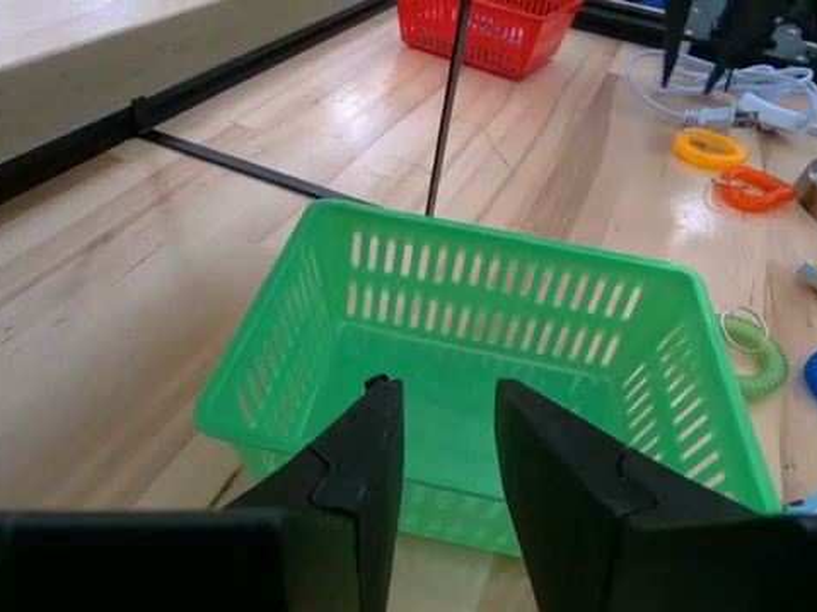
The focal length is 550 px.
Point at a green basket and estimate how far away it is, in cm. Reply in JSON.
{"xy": [440, 304], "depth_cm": 23.7}
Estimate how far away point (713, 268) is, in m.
0.316
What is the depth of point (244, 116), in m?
0.402
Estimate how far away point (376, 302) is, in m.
0.242
